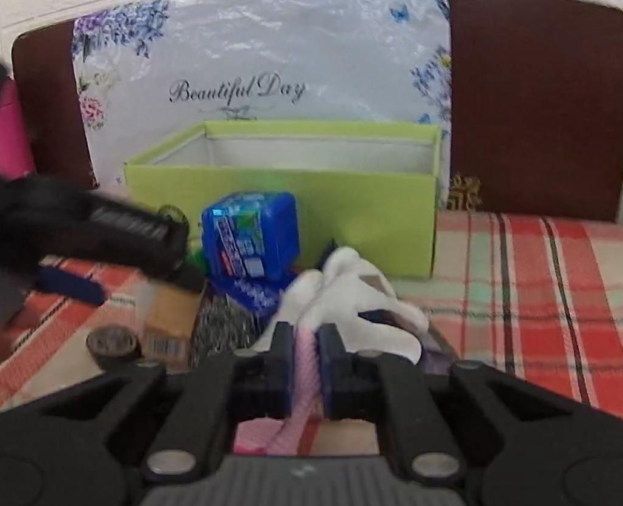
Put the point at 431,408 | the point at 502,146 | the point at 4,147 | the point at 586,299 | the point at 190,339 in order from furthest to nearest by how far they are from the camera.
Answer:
the point at 4,147
the point at 502,146
the point at 586,299
the point at 190,339
the point at 431,408

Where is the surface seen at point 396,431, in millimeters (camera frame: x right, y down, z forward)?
(13, 28, 66)

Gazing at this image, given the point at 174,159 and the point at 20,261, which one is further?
the point at 174,159

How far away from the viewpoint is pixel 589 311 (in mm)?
300

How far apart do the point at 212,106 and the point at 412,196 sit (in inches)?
11.49

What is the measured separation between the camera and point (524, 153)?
16.89 inches

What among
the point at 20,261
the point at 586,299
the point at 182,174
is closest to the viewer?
the point at 20,261

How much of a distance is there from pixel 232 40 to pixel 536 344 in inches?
16.69

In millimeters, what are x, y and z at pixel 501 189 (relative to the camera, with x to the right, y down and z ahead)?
(206, -67, 454)

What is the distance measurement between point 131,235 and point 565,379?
0.267 m

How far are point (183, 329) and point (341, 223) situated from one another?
14.8 centimetres

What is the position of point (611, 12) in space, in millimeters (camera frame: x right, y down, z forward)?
(309, -238, 333)

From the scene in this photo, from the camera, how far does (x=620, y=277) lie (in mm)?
326

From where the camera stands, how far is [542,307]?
31.2 centimetres

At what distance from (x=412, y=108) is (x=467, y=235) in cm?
14.3

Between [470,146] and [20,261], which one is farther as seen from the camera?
[470,146]

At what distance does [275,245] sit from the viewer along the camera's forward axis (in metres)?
0.313

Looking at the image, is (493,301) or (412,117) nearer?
(493,301)

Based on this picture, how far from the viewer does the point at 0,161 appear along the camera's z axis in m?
0.559

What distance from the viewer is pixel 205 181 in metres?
0.363

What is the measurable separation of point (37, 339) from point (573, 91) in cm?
54.6

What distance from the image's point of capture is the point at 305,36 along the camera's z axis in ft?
1.422

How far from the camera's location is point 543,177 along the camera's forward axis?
433 mm
